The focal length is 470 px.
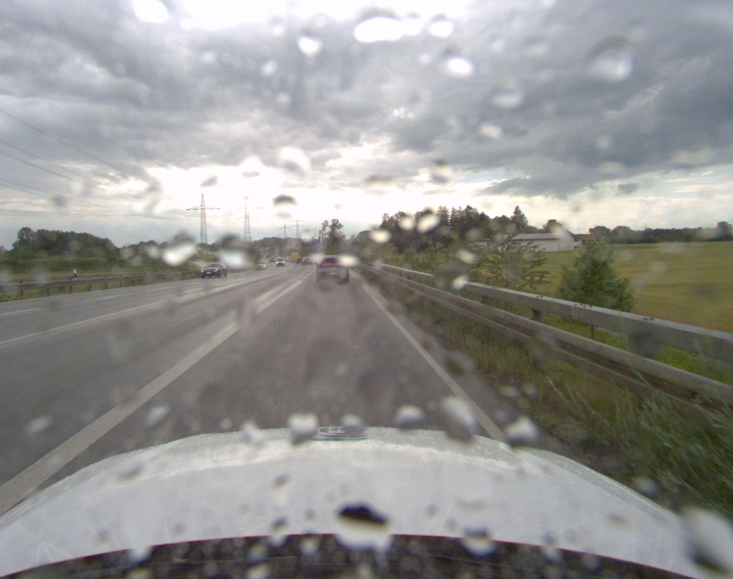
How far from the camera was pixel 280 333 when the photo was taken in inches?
351

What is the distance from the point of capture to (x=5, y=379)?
18.2 ft

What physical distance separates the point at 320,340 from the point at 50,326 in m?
6.79

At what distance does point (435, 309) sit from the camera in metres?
10.8

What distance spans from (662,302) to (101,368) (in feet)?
143

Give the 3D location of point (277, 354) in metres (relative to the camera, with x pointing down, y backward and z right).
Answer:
(0.97, -7.06, -1.38)

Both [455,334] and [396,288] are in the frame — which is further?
[396,288]

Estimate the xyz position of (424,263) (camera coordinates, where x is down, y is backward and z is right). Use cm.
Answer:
(-292, -5178, 608)

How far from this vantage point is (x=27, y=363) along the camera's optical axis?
6310mm

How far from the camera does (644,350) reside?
4158 mm

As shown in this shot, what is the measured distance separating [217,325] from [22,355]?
365cm

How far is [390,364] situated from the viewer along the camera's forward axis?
20.9 feet

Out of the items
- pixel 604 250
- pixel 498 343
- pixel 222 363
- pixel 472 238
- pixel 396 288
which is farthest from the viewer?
pixel 472 238

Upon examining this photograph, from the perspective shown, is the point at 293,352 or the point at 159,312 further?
the point at 159,312

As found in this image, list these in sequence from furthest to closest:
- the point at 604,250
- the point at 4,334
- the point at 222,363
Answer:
the point at 604,250 > the point at 4,334 > the point at 222,363

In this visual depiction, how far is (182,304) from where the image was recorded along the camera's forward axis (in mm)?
15010

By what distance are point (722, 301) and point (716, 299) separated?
138 cm

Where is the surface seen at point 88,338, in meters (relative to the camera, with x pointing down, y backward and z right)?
(0.93, -8.55, -5.34)

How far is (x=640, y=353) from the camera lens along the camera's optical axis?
12.2 ft

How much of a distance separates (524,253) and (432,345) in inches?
1061

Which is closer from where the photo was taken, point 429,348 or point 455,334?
point 429,348

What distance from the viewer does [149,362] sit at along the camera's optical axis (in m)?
6.47

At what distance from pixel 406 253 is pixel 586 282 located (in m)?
42.4
